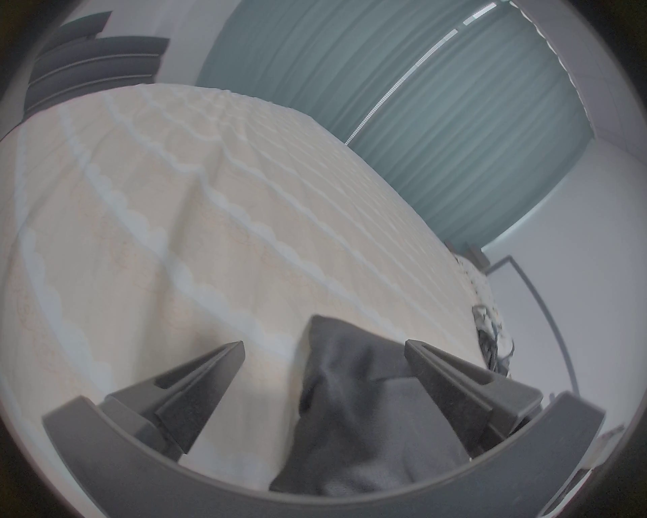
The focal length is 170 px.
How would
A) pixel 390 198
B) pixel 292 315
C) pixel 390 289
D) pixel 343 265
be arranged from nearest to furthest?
pixel 292 315 → pixel 343 265 → pixel 390 289 → pixel 390 198

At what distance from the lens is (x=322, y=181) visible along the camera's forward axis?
31.5 centimetres

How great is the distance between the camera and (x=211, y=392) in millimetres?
56

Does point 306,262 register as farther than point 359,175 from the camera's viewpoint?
No

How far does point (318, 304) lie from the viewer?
146 millimetres

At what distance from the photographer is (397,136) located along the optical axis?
1124 millimetres

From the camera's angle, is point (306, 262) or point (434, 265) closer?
point (306, 262)

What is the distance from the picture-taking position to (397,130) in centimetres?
109.3

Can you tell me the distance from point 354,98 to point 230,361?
5.247 ft

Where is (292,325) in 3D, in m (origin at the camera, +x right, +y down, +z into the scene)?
(-0.022, 0.048, 0.119)

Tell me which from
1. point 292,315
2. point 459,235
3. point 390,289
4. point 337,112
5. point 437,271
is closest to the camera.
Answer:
point 292,315

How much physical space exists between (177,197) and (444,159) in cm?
168.3

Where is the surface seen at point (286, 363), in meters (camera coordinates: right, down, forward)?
(-0.023, 0.066, 0.101)

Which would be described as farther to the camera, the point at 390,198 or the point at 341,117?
the point at 341,117

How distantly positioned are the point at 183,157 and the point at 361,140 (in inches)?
56.65

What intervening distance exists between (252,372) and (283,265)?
3.38 inches

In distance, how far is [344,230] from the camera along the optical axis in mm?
253

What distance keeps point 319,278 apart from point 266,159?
8.00 inches

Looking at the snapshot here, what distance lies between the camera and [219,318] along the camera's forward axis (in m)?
0.091

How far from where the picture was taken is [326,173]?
0.356 metres

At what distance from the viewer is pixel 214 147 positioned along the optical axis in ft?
0.570

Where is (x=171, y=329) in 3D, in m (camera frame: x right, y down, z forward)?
(-0.079, 0.037, 0.070)

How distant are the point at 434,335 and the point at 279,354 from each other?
0.918 feet
